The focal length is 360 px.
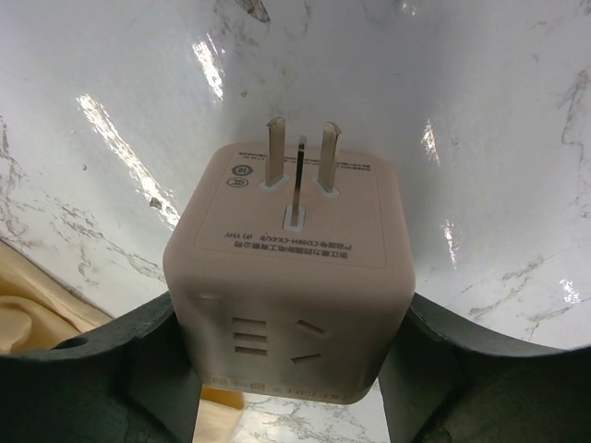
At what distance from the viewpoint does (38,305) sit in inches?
7.23

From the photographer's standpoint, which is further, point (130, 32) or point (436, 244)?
point (436, 244)

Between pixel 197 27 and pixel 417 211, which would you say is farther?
pixel 417 211

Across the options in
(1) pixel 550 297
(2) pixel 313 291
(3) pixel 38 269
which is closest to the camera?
(2) pixel 313 291

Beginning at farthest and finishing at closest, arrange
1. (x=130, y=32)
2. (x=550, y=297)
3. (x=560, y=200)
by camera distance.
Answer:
(x=550, y=297) → (x=560, y=200) → (x=130, y=32)

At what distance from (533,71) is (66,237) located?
0.593 ft

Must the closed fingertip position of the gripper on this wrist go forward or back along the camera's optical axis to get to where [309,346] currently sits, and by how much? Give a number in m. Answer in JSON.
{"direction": "back", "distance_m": 0.058}

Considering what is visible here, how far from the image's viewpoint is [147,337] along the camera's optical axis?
7.9cm

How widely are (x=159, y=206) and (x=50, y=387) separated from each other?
97 millimetres

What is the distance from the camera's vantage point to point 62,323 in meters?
0.191

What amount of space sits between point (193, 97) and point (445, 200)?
90 mm

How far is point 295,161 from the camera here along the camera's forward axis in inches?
4.34

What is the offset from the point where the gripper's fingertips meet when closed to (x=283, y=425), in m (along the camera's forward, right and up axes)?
(0.113, -0.006, -0.128)

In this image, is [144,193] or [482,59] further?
[144,193]

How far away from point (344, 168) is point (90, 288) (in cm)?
14.5

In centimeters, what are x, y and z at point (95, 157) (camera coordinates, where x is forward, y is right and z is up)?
(12.8, -7.1, 2.3)

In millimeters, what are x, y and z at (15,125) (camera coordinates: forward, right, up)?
(123, -96, 33)

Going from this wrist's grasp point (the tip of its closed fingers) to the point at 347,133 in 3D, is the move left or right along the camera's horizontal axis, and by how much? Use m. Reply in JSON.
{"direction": "right", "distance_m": 0.019}

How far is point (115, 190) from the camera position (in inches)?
5.39

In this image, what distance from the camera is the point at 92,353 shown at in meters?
0.061

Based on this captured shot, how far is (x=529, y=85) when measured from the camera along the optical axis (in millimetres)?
98

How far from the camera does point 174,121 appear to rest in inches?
4.57

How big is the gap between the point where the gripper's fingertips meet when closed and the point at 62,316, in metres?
0.131

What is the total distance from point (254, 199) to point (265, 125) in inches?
1.22

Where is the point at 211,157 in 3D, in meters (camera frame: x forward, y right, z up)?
(0.124, -0.028, 0.022)

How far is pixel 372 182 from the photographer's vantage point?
104mm
